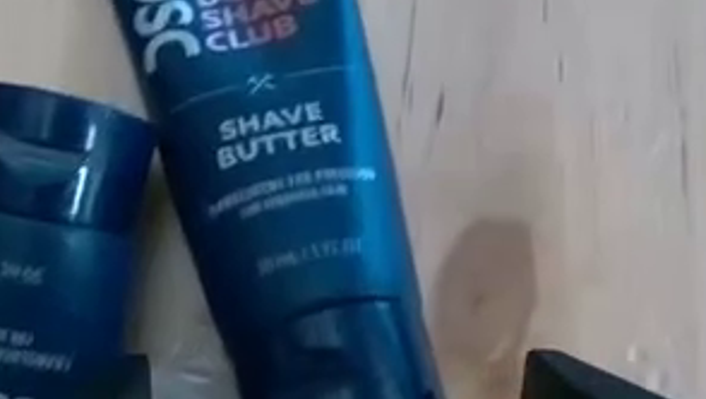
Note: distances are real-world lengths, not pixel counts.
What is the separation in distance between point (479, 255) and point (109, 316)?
6.2cm

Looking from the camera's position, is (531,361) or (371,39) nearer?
(531,361)

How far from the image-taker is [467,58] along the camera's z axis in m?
0.146

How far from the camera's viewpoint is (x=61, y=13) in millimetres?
145

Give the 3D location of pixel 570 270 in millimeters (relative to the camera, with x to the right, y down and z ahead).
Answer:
(36, 12, 136)

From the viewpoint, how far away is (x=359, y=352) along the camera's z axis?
0.348ft

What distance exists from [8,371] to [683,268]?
0.359 feet

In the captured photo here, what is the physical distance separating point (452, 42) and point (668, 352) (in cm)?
6.5

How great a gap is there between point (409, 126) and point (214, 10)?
3.9 centimetres

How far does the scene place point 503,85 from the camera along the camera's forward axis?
145 mm

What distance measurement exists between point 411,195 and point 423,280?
0.015 m

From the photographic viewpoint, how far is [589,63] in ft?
0.480

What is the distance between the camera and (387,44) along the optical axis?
0.146 m

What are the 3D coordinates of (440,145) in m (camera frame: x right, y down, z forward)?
(0.015, -0.009, 0.141)

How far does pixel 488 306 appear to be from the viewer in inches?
5.25

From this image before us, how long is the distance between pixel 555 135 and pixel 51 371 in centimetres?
9.3

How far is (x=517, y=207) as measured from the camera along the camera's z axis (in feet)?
0.454

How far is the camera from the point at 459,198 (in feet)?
0.454

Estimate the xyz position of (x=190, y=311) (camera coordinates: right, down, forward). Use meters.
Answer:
(-0.028, 0.019, 0.131)

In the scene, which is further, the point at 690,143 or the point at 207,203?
the point at 690,143
